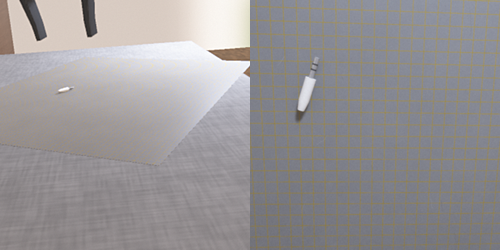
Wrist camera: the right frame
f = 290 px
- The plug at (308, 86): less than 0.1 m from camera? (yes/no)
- No
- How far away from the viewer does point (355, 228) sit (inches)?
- 8.3 in
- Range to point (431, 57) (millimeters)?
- 192 mm
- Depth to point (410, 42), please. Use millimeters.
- 190 mm
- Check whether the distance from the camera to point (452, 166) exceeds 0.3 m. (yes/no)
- No
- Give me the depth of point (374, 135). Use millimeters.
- 199 mm
